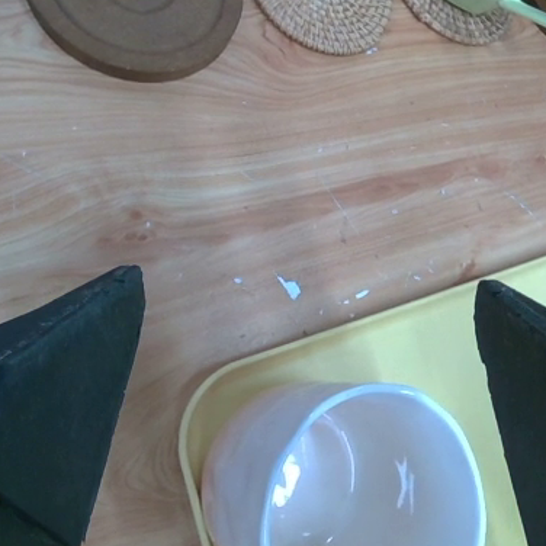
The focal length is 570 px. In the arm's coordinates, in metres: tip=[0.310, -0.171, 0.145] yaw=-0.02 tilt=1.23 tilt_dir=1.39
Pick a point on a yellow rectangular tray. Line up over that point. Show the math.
Yellow rectangular tray: at (418, 344)
Spot straight below the gripper: (193, 337)
Gap right in the picture ≈ 0.124 m
Gap up in the picture ≈ 0.004 m
Picture right, in the arm's axes = (cos(yaw), sin(yaw)) = (cos(-0.02), sin(-0.02)) = (1.000, -0.020)
Picture up, in the arm's axes = (-sin(yaw), cos(yaw)) = (0.020, 1.000)
Move = gap right × picture right + gap up × picture up = 0.124 × (1.000, -0.020) + 0.004 × (0.020, 1.000) = (0.124, 0.002) m
Goal = tip + move = (0.310, -0.171) + (0.124, 0.002) = (0.434, -0.169) m
Distance to move = √(0.124² + 0.002²) = 0.124 m
Lined up before the move (within 0.02 m)? 0.124 ≥ 0.02, so no
